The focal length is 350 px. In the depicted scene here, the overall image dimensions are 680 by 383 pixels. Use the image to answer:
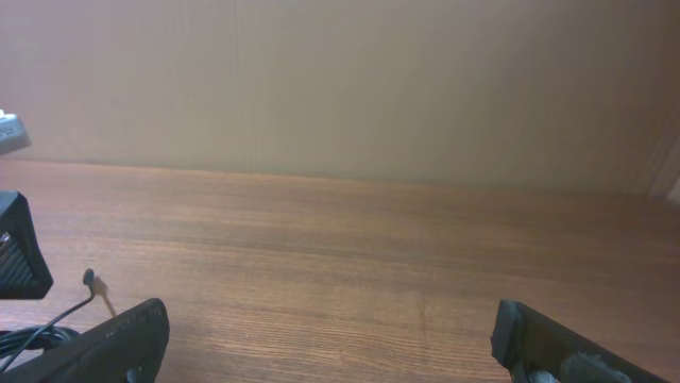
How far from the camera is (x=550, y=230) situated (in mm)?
489

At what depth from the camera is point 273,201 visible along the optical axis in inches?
21.50

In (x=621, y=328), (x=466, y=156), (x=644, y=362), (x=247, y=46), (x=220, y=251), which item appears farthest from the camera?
(x=466, y=156)

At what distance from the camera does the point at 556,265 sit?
418 mm

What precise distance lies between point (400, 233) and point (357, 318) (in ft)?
0.547

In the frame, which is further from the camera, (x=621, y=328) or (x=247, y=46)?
(x=247, y=46)

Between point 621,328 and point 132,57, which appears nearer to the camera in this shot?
point 621,328

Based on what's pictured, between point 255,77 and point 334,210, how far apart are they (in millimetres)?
263

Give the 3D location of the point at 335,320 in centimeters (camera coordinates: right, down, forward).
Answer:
(-0.1, 12.5, 33.1)

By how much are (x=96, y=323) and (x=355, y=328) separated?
24.2cm

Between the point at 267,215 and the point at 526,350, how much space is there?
1.479 feet

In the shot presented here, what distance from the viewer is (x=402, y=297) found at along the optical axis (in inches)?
14.24

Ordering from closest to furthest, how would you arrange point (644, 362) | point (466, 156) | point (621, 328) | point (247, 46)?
point (644, 362)
point (621, 328)
point (247, 46)
point (466, 156)

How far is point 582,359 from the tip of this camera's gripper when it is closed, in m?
0.056

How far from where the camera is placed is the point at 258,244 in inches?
17.32

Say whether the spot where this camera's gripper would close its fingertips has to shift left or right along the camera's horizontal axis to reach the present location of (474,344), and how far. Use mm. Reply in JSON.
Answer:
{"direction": "right", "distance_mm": 125}

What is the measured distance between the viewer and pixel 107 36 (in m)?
0.570

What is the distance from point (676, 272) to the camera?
41.2 cm

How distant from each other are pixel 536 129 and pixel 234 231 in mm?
513

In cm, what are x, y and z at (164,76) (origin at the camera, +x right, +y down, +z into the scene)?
(-29.8, -19.8, 59.1)

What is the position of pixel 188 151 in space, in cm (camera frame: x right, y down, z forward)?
(-27.9, -7.4, 64.8)

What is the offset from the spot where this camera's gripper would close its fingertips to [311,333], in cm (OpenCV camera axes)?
(-2.3, 9.6, 22.2)

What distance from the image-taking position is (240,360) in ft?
0.950

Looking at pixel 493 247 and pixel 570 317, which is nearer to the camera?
pixel 570 317

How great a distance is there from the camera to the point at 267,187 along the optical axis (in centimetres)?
58.9

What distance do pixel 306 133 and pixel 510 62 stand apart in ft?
1.149

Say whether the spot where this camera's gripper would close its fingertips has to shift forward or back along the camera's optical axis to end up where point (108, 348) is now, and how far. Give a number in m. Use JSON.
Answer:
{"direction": "back", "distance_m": 0.025}
